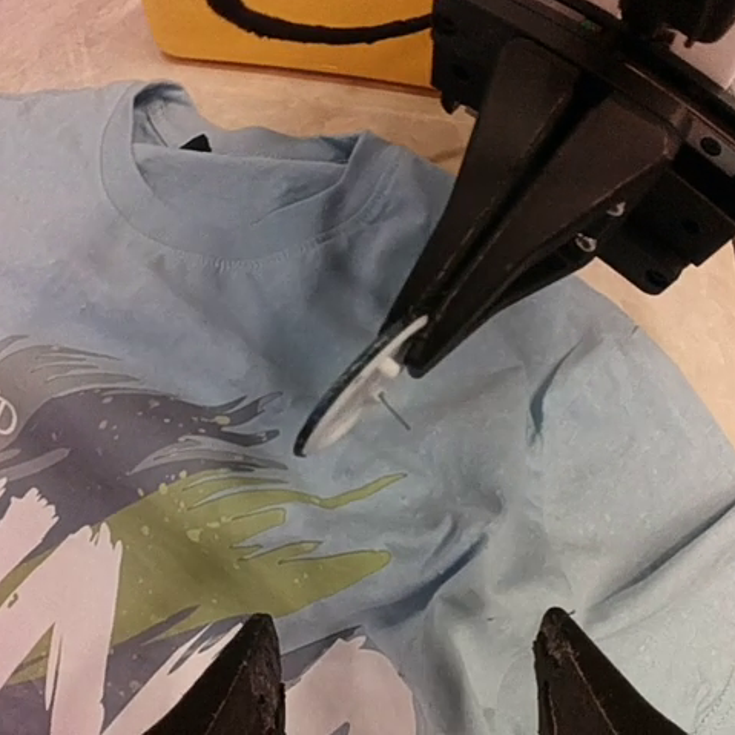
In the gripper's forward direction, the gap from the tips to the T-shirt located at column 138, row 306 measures 13.4 centimeters.
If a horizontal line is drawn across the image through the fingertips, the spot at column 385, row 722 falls below it.
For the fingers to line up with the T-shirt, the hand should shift 10.8 centimeters left.
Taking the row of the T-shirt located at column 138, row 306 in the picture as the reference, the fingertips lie below it.
